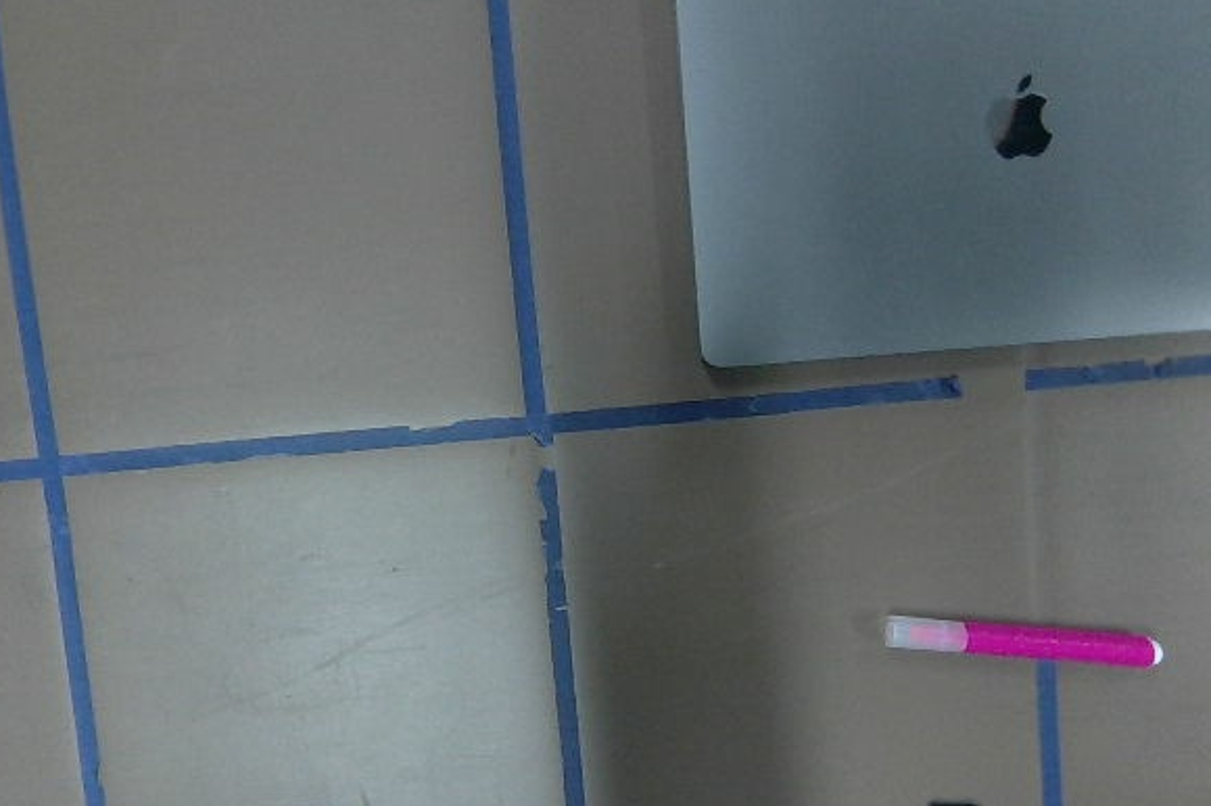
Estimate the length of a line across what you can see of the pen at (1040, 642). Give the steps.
True size ≈ 13.7 cm
Edges: (884, 630), (1160, 652)
Size in pixels = √((1160 − 884)² + (652 − 630)²) = 277 px
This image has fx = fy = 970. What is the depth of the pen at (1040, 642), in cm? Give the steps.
Distance from the camera = focal length × true size / size in pixels = 970 × 13.7 / 277 = 48.0 cm
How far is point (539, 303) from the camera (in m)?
0.47
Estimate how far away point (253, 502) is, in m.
0.48
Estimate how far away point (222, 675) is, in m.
0.49
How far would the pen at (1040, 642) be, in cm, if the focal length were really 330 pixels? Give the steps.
Distance from the camera = focal length × true size / size in pixels = 330 × 13.7 / 277 = 16.3 cm
